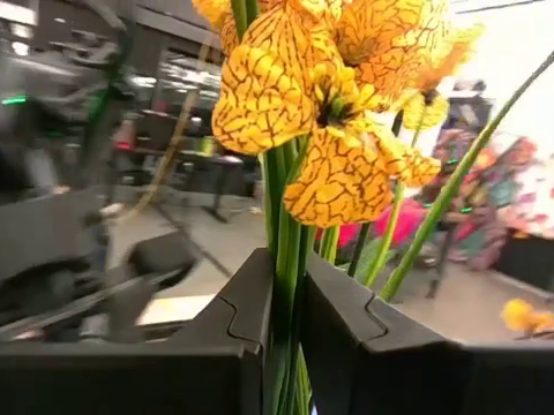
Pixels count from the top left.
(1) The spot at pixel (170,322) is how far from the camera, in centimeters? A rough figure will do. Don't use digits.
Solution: sixty-three centimetres
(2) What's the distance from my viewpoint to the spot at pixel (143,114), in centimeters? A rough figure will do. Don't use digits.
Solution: three hundred eighty-six centimetres
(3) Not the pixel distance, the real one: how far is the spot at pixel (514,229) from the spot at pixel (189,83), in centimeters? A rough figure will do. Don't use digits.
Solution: three hundred ninety-two centimetres
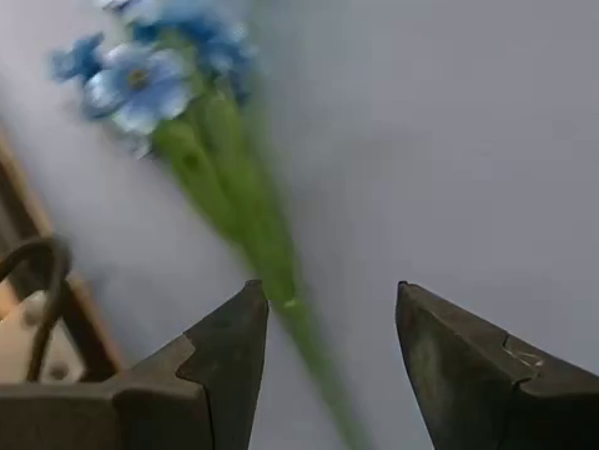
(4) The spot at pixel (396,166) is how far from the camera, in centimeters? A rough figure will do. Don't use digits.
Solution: eighteen centimetres
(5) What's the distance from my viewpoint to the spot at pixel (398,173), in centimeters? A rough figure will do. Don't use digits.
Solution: eighteen centimetres
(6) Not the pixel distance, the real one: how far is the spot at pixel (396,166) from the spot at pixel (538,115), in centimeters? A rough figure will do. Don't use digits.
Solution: six centimetres
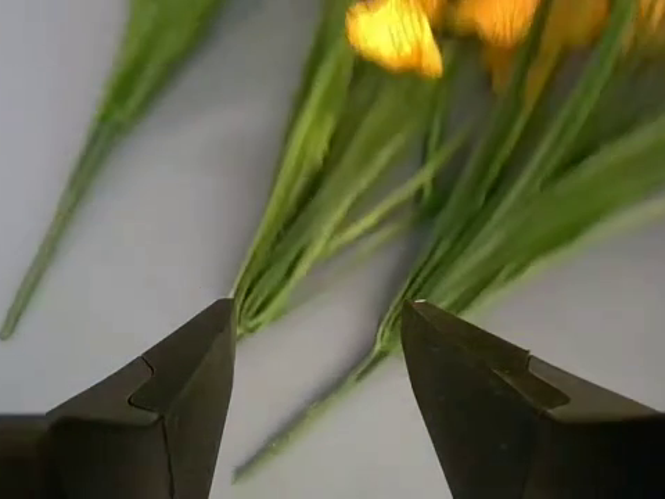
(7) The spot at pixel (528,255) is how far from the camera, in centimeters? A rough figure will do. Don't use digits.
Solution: sixteen centimetres
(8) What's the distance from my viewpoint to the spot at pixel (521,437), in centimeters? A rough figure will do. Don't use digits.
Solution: seven centimetres
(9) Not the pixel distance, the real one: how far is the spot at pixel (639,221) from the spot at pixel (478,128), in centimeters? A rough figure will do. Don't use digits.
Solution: six centimetres
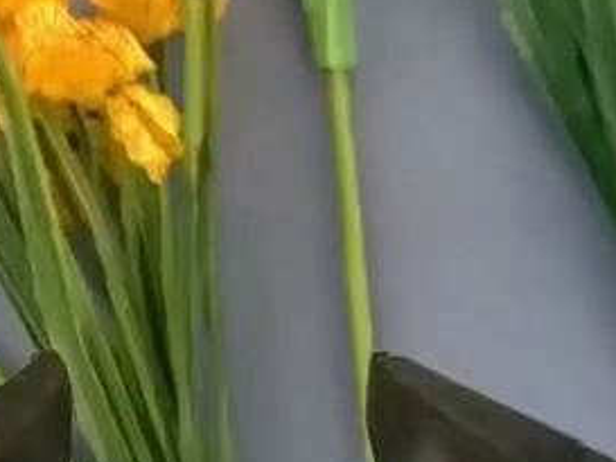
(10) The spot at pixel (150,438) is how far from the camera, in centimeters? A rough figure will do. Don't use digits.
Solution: fourteen centimetres
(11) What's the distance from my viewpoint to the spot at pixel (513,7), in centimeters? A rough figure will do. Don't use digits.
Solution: fifteen centimetres
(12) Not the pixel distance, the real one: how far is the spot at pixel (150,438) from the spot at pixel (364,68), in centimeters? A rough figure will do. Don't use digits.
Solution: eight centimetres
